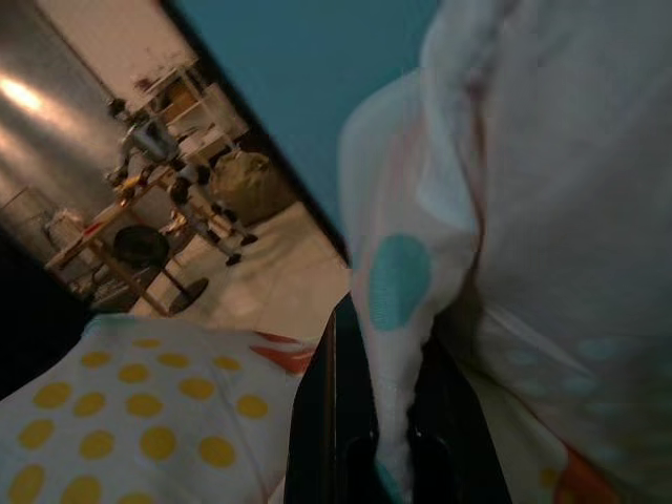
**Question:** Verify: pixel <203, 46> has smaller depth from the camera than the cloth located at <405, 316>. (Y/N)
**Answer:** N

